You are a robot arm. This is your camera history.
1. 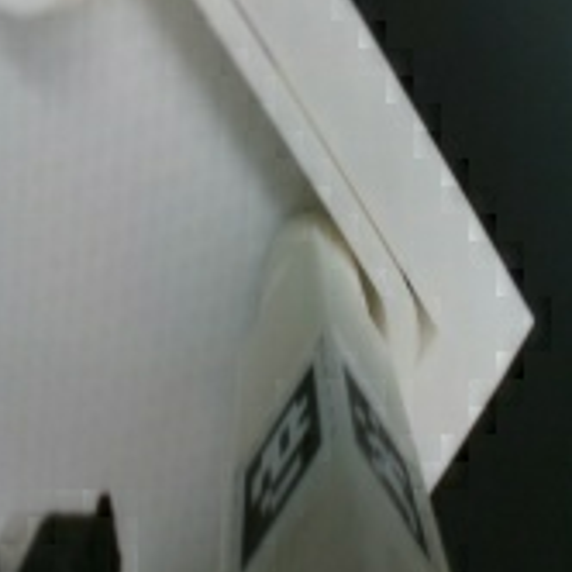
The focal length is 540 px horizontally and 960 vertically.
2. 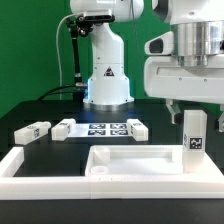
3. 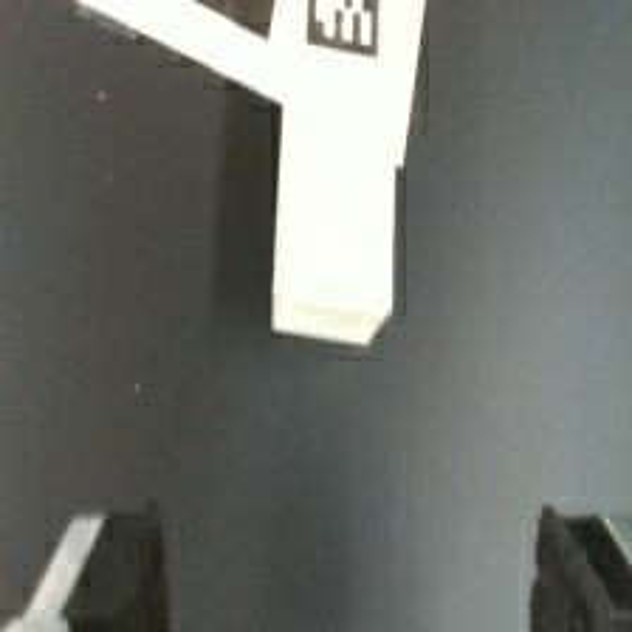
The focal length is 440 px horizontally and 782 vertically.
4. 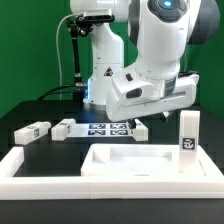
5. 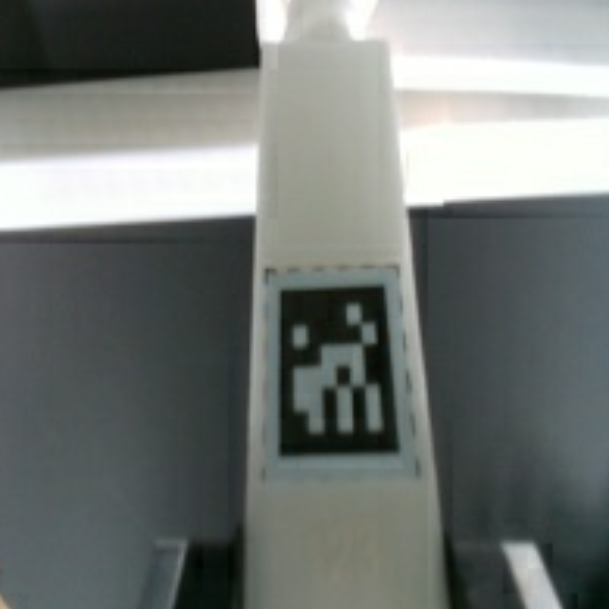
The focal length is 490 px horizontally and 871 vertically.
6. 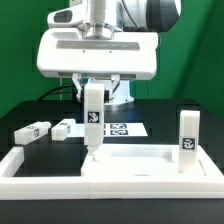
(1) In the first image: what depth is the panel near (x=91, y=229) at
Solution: approx. 17.9 cm
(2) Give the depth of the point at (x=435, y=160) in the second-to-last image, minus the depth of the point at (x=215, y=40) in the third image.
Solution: 4.7 cm
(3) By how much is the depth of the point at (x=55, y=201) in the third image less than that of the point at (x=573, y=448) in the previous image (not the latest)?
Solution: 18.2 cm
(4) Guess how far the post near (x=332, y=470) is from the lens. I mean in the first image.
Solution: approx. 8.8 cm
